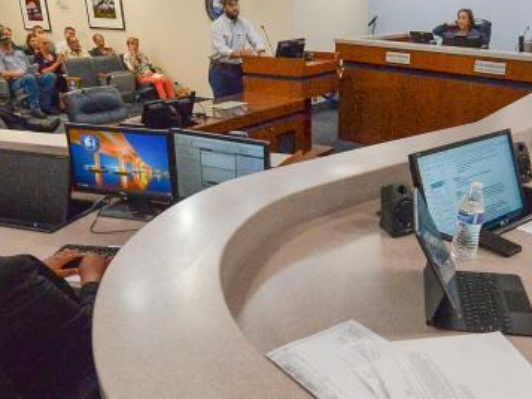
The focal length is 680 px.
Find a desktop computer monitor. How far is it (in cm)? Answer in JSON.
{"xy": [119, 161], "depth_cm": 250.0}
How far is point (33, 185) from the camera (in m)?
2.467
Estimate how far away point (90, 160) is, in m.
2.516
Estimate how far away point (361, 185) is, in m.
2.051
